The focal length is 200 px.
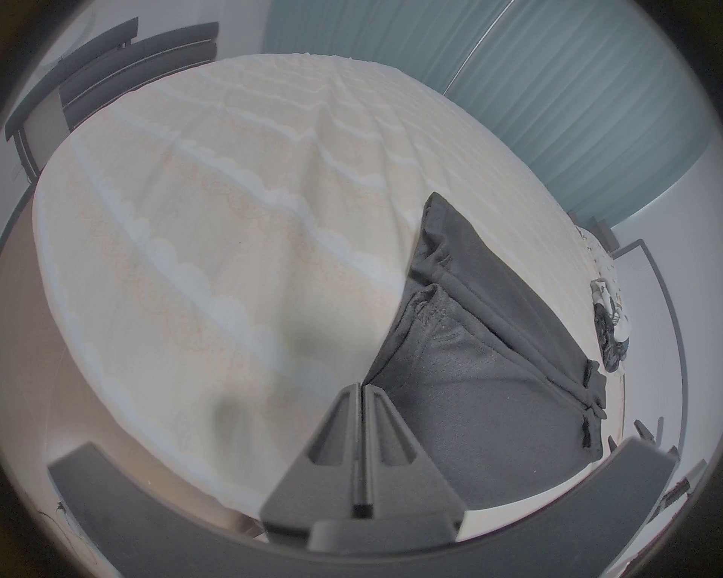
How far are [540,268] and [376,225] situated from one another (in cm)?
30.9

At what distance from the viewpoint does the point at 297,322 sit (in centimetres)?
9.8

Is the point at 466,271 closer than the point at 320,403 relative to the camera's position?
No

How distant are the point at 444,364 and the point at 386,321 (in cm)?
4.7

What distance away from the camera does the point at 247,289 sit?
94mm

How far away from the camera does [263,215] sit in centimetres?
11.2

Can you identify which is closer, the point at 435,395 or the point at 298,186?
the point at 435,395

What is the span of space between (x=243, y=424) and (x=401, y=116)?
44.1 centimetres

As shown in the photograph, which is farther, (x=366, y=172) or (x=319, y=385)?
(x=366, y=172)

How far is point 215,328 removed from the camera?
8.1 centimetres

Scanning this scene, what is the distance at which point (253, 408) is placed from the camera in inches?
2.95

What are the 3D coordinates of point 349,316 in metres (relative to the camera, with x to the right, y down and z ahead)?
(-0.007, 0.016, 0.111)

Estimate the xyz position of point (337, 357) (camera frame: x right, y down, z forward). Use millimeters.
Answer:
(-12, 36, 100)

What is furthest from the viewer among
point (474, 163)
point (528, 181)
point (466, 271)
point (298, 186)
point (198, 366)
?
point (528, 181)

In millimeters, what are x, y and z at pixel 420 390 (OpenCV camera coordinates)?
(34, 59, 103)

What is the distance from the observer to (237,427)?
0.069 meters

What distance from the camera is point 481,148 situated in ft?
1.317

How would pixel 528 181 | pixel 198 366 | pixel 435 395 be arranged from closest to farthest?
pixel 198 366 → pixel 435 395 → pixel 528 181

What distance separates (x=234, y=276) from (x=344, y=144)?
0.566 feet

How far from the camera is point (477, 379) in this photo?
0.393 ft

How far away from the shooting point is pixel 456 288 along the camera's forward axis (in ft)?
0.456

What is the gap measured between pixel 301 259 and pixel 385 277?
0.180 ft

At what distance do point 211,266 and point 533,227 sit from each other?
51.4cm
